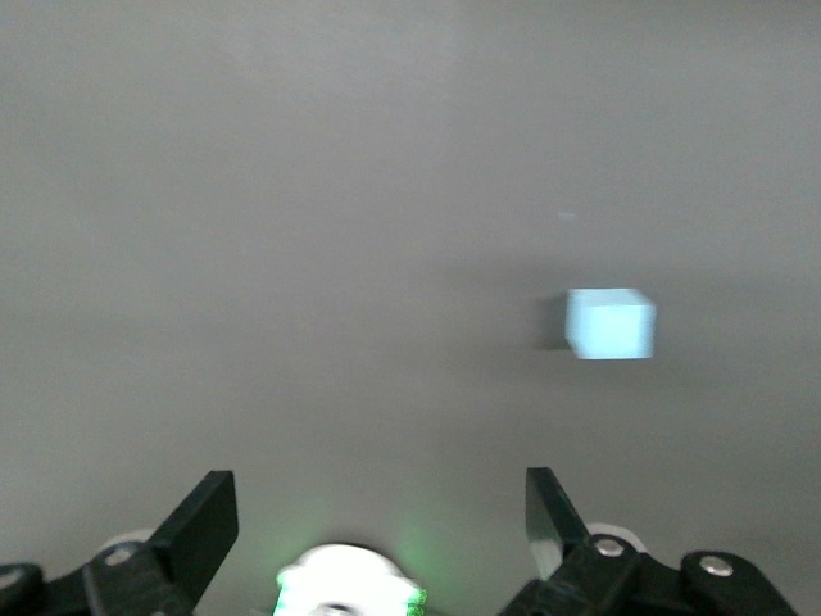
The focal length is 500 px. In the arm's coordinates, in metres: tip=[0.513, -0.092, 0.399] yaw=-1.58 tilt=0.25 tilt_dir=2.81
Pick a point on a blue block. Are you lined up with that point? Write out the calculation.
Blue block: pixel (611, 321)
Spot straight below the gripper: (433, 253)
Offset right in the image ~ 0.178 m
Offset up in the image ~ -0.055 m
Image right, in the arm's axes = (cos(yaw), sin(yaw)) = (cos(-1.58), sin(-1.58)) = (-0.009, -1.000)
Image up, in the arm's axes = (-sin(yaw), cos(yaw)) = (1.000, -0.009)
Move = offset right * image right + offset up * image up = 0.178 * (-0.009, -1.000) + (-0.055) * (1.000, -0.009) = (-0.057, -0.178) m
New position = tip + move = (0.513, -0.092) + (-0.057, -0.178) = (0.456, -0.270) m
Distance to move = sqrt((-0.057)**2 + (-0.178)**2) = 0.187 m
Lined up (within 0.02 m)? 0.187 >= 0.02, so no
